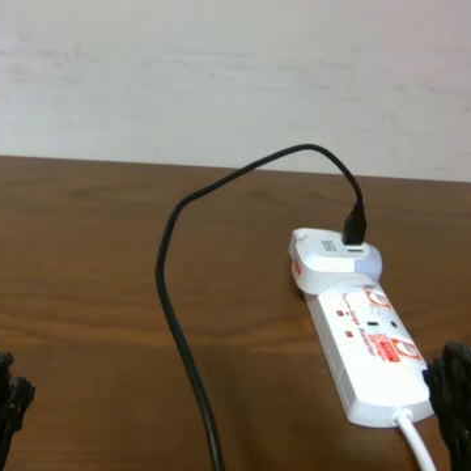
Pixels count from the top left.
> How far off is the white adapter at (376, 360) from whoever took this picture (cm)? Return JSON.
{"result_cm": 28.9}
> I need the length of the white adapter at (376, 360). Give it in cm. Return JSON.
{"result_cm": 15.6}
